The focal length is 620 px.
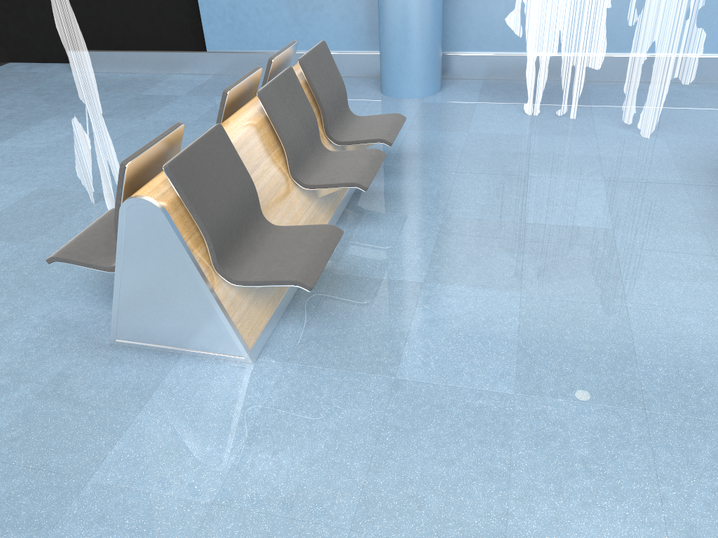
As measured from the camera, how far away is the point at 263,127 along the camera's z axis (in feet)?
10.7

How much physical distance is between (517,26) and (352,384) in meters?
3.62

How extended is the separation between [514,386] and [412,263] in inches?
41.2

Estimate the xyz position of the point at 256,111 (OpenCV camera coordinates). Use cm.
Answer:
(-54, -83, 329)

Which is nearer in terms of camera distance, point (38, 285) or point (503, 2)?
point (38, 285)

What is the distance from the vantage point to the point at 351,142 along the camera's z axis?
3931 millimetres

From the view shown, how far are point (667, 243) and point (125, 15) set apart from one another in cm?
646

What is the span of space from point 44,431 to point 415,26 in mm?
4469

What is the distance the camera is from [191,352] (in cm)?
282

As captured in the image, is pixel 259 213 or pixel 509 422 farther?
pixel 259 213

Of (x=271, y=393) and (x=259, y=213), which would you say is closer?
(x=271, y=393)

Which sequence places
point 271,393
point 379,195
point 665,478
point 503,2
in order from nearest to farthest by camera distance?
1. point 665,478
2. point 271,393
3. point 379,195
4. point 503,2

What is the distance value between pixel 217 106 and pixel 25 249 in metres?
2.69

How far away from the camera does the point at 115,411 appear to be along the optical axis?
2.55 metres

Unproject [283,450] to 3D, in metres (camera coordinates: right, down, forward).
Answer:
(-0.28, 0.68, 2.33)

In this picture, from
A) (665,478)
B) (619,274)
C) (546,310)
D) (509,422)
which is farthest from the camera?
(619,274)

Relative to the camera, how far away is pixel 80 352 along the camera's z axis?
9.48ft

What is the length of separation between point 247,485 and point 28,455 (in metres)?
0.88

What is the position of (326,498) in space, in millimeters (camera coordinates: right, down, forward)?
(-112, 791, 2141)

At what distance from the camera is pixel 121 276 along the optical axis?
2673 mm

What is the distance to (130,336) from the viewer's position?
113 inches

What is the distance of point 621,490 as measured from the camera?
211 centimetres

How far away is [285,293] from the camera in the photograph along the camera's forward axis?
123 inches
